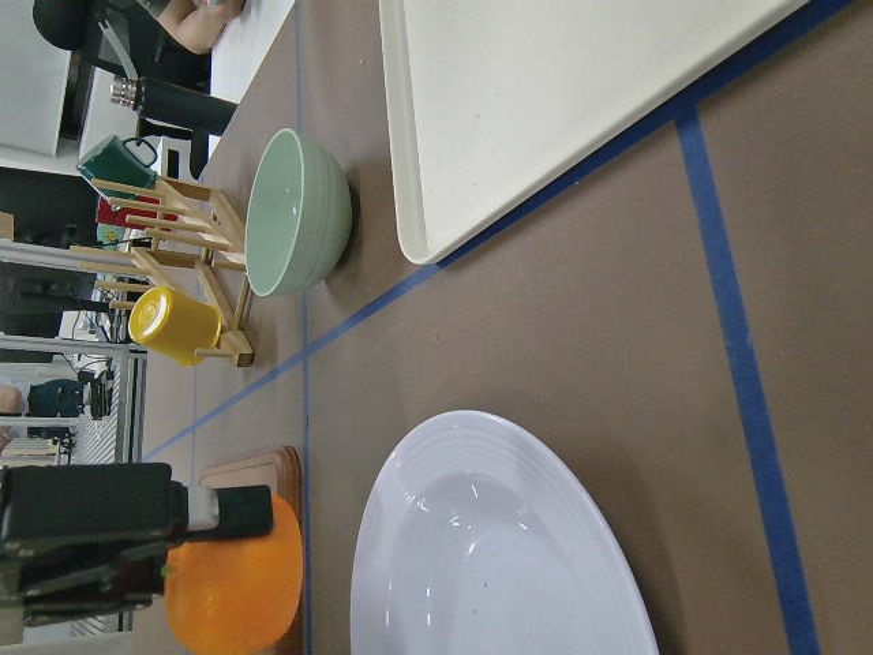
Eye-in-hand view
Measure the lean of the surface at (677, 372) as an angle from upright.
roughly 90 degrees
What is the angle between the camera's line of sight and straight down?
roughly 57 degrees
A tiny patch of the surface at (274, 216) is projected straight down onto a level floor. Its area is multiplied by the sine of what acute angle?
roughly 32 degrees
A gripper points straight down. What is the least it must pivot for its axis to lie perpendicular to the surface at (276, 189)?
roughly 53 degrees
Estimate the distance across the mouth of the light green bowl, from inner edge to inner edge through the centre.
roughly 12.8 cm
